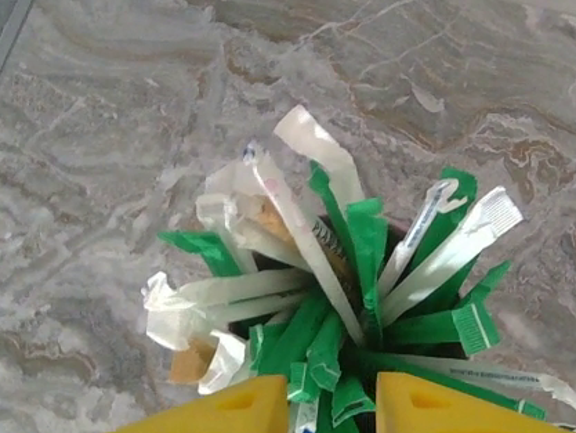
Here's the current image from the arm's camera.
How much farther into the scene does the point at x=69, y=82 lie than the point at x=473, y=386? Use cm.

27.3 centimetres

Pick the nearer of the point at x=475, y=249 and the point at x=151, y=346.

the point at x=475, y=249

How much distance separates the camera from the point at x=384, y=397? Use cm.

8.3 centimetres

Quick one: the point at x=267, y=47 nearer the lens than the point at x=474, y=309? Reply YES or NO.

NO

